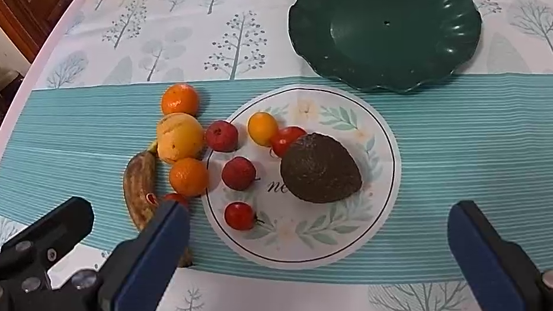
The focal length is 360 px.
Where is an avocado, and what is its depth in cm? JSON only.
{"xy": [318, 170], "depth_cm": 30.1}
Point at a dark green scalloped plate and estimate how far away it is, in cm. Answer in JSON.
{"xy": [394, 26], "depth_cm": 44.1}
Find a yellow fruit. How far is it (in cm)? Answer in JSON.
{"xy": [180, 135], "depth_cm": 33.8}
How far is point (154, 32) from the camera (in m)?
0.515
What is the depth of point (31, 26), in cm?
108.8
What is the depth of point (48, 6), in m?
1.225
